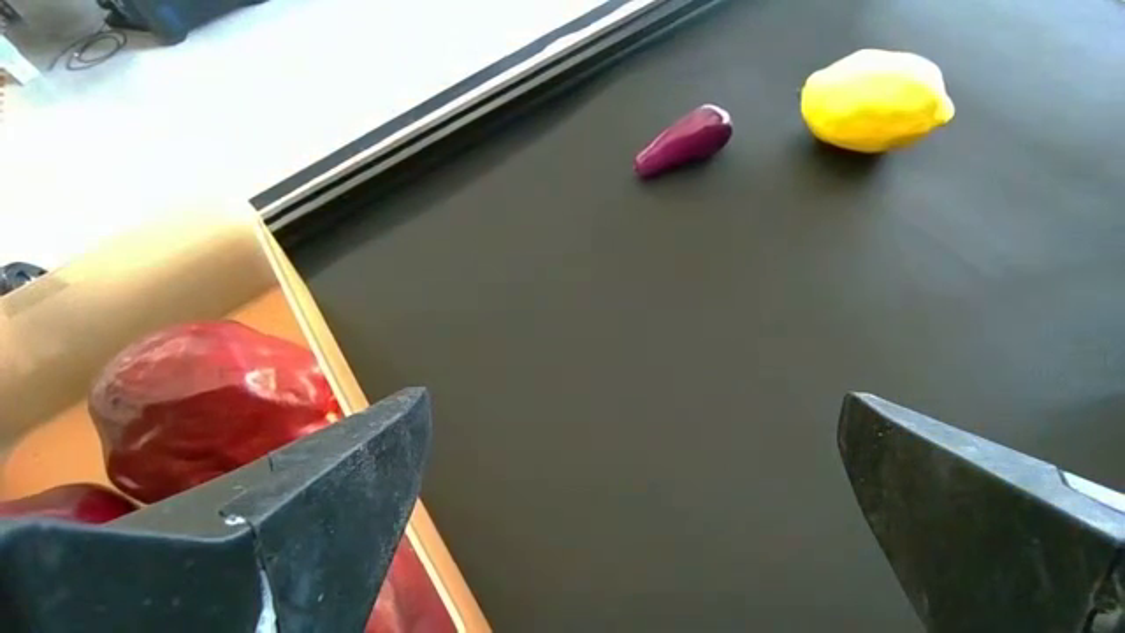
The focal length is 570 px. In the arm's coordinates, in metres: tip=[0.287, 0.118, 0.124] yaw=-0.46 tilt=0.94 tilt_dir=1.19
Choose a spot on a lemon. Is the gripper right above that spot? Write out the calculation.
Lemon: at (876, 102)
Where the gripper would land: (634, 568)
Error right in the image ≈ 0.135 m
Error up in the image ≈ 0.201 m
Image right, in the arm's axes = (cos(yaw), sin(yaw)) = (cos(-0.46), sin(-0.46)) = (0.896, -0.444)
Image up, in the arm's axes = (-sin(yaw), cos(yaw)) = (0.444, 0.896)
Move = error right × image right + error up × image up = 0.135 × (0.896, -0.444) + 0.201 × (0.444, 0.896) = (0.210, 0.120) m
Target = tip + move = (0.287, 0.118) + (0.210, 0.120) = (0.497, 0.238) m
Length of the move = √(0.210² + 0.120²) = 0.242 m
Lined up (within 0.02 m)? 0.242 ≥ 0.02, so no
